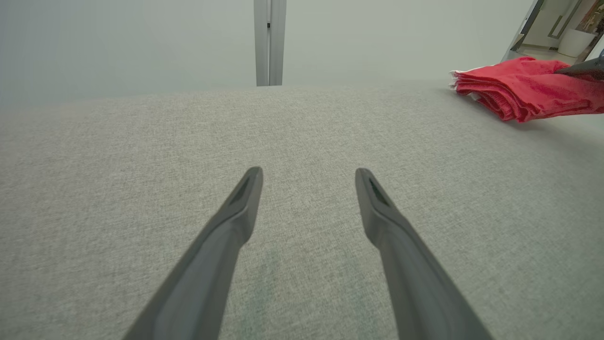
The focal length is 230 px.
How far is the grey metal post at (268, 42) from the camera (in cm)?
59.5
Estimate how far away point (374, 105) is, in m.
0.32
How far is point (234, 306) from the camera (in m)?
0.12
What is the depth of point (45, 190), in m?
0.16
